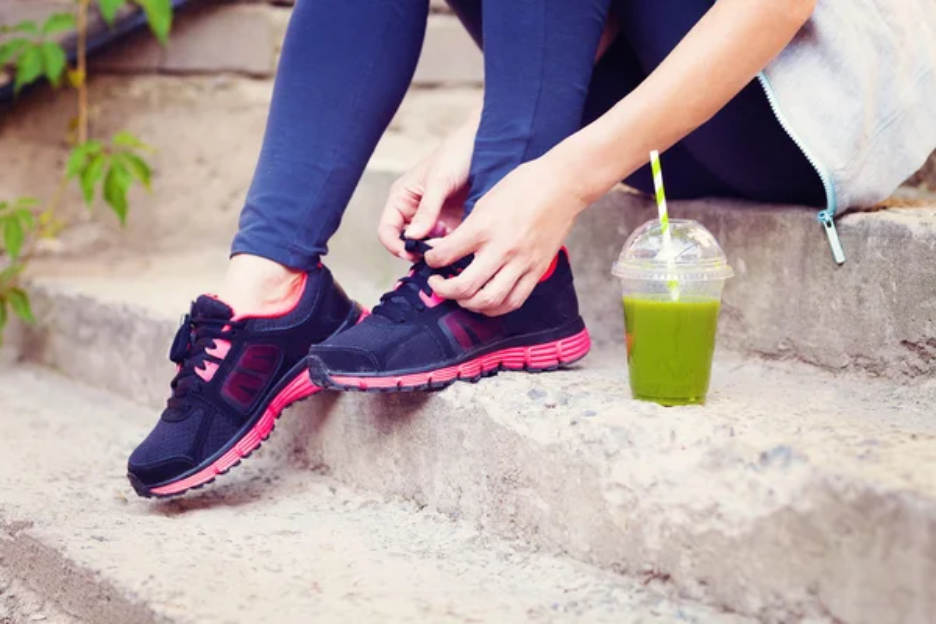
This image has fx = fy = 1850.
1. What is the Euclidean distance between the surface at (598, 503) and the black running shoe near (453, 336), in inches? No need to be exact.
9
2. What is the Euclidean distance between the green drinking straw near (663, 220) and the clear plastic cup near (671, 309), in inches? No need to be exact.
3
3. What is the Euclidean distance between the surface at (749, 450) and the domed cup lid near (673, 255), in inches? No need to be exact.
8
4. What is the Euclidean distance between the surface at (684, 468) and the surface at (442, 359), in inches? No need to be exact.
12
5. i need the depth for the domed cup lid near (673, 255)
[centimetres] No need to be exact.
156
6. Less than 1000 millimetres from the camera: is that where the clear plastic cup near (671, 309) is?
no
